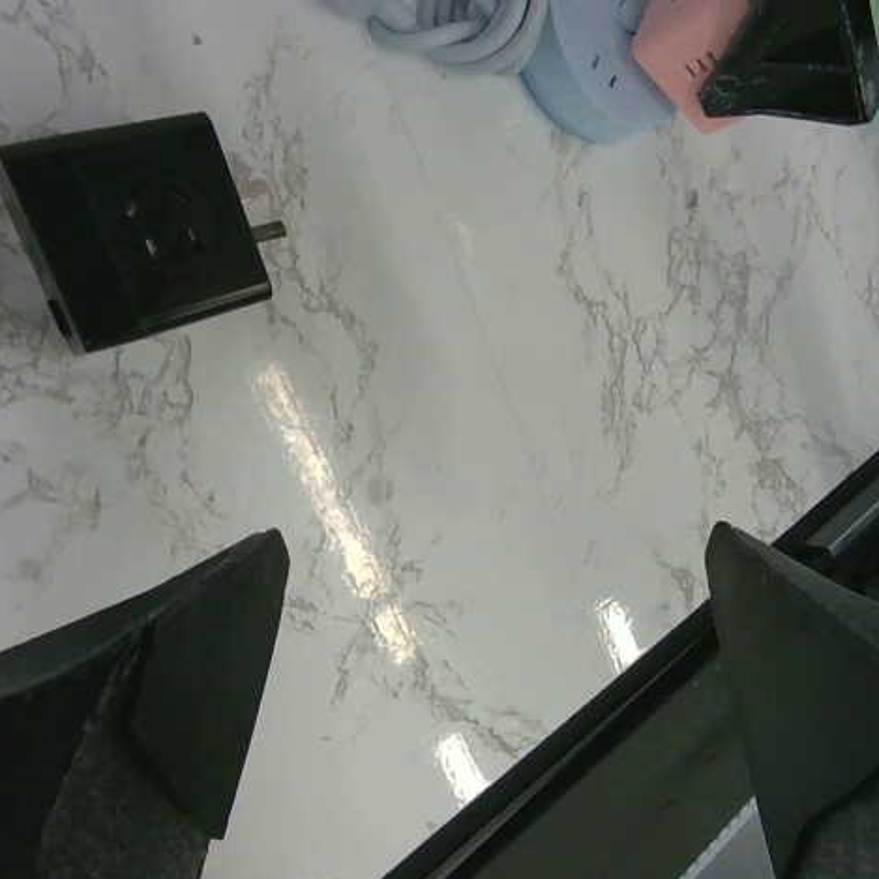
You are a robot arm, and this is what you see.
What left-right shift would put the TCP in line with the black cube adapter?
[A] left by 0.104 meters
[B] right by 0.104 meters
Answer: A
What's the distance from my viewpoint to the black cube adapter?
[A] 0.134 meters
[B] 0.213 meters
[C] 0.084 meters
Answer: B
